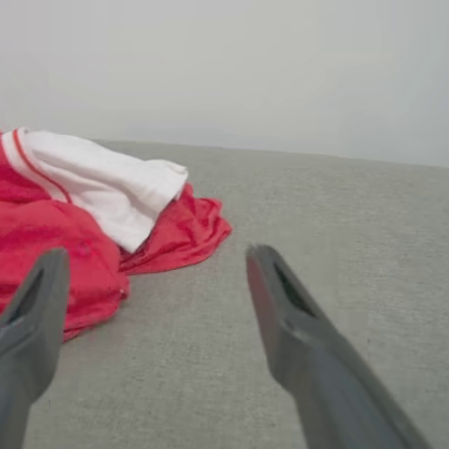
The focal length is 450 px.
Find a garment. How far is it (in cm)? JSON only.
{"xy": [57, 223], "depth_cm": 26.8}
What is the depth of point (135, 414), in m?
0.232
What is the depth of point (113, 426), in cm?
22.7
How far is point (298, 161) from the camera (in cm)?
47.8
